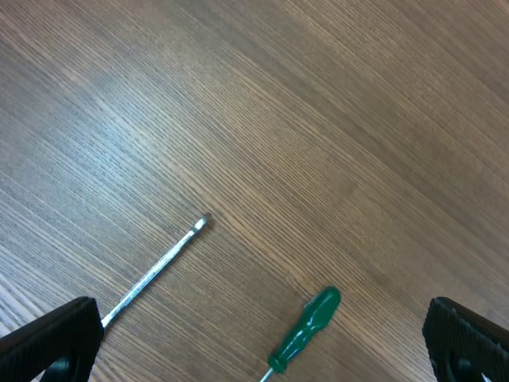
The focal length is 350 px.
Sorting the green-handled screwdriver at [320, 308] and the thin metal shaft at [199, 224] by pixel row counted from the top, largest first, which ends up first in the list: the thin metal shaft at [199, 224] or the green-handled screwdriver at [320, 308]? The green-handled screwdriver
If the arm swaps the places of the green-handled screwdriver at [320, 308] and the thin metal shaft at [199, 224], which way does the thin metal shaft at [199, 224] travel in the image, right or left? Right
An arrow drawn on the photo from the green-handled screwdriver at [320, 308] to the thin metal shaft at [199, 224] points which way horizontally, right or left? Left
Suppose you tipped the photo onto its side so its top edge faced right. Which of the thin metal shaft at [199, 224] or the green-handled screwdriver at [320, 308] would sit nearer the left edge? The green-handled screwdriver
